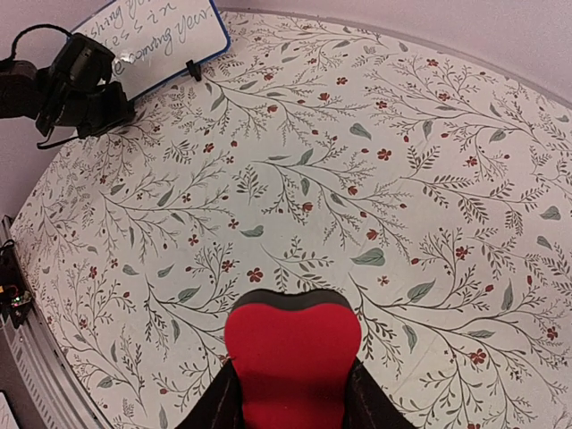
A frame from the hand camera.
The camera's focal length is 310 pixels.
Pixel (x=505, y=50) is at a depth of 336 mm.
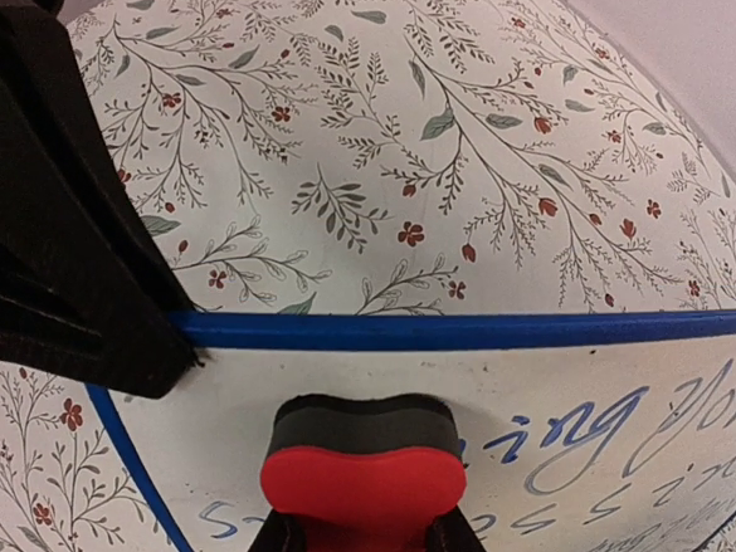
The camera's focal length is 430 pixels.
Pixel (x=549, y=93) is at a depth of 320 mm.
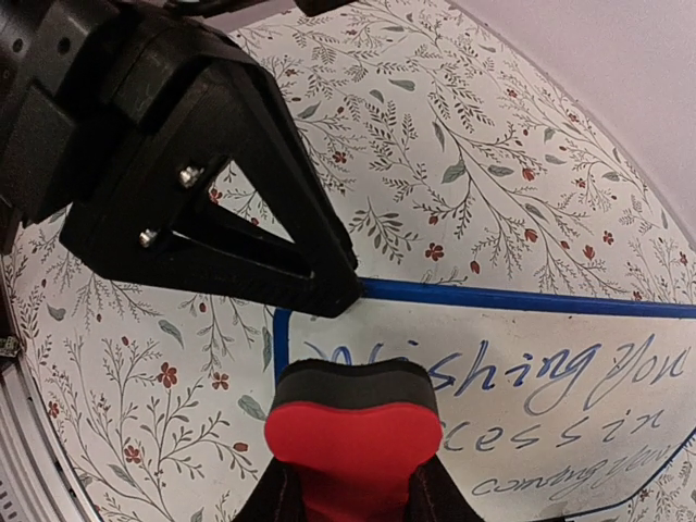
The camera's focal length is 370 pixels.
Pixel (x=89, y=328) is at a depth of 271 mm.
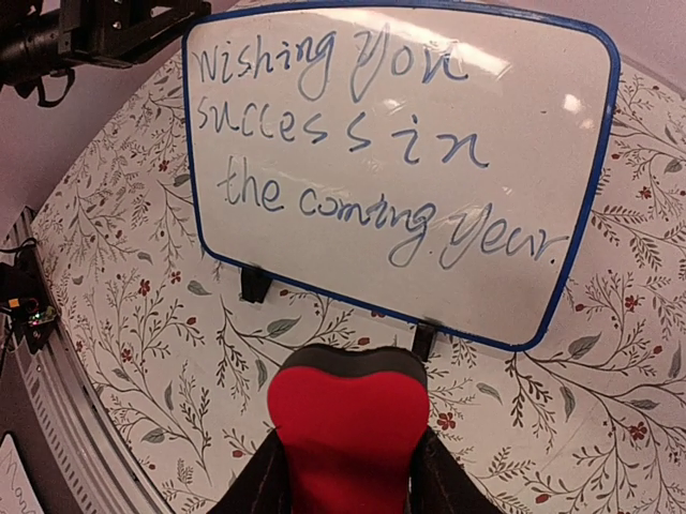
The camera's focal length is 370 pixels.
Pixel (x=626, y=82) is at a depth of 308 mm.
